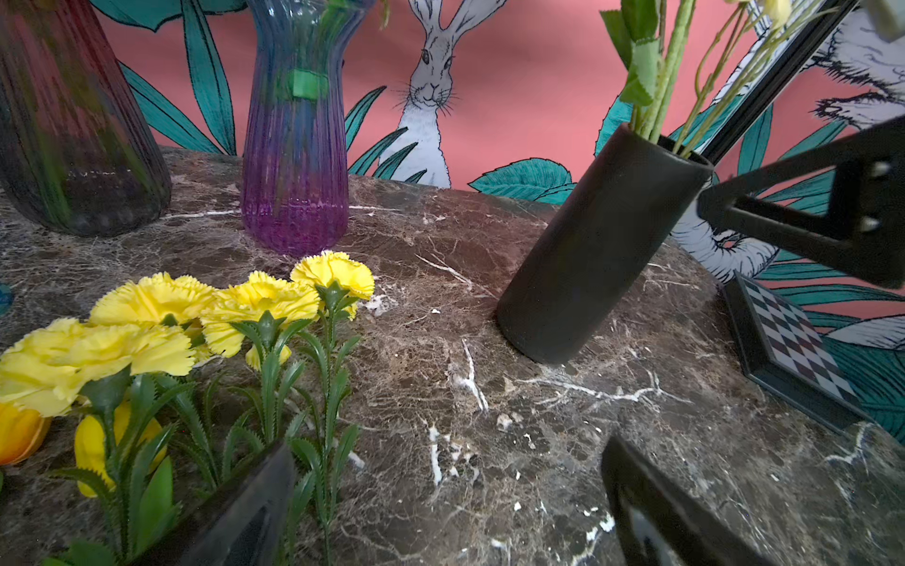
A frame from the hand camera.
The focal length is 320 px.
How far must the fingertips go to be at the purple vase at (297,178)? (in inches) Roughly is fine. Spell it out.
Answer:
Eleven inches
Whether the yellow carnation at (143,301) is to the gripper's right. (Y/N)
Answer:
N
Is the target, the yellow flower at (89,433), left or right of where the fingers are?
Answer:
Left
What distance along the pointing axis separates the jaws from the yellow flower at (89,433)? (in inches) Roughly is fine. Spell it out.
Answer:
Two inches
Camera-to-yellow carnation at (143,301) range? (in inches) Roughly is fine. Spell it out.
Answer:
Eight inches
